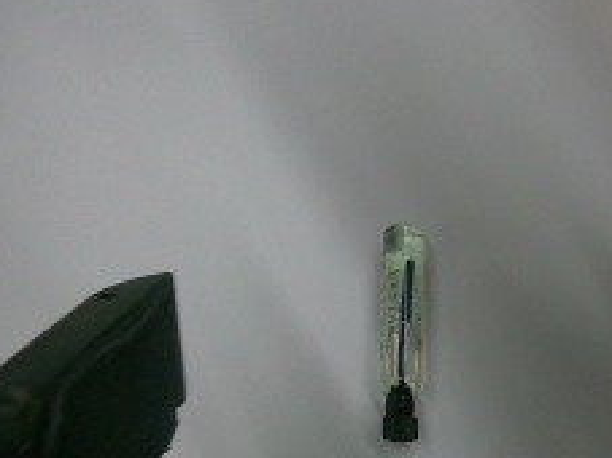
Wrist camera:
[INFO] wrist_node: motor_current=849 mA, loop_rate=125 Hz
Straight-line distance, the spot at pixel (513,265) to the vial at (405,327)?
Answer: A straight line from the spot at pixel (513,265) to the vial at (405,327) would be 0.034 m long.
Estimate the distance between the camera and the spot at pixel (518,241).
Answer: The spot at pixel (518,241) is at a depth of 0.149 m.
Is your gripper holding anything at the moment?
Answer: No, nothing visible
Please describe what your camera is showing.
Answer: A small clear vial with a black cap lies on a plain light grey surface, with a dark gripper part visible at the lower left.
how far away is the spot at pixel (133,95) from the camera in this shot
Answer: Along the camera's viewing axis, the spot at pixel (133,95) is 0.177 m out.
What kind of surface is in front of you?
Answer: A plain, light grey surface
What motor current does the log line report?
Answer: 849 mA
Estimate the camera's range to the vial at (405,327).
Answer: Relative to the camera, the vial at (405,327) sits at a depth of 0.139 m.
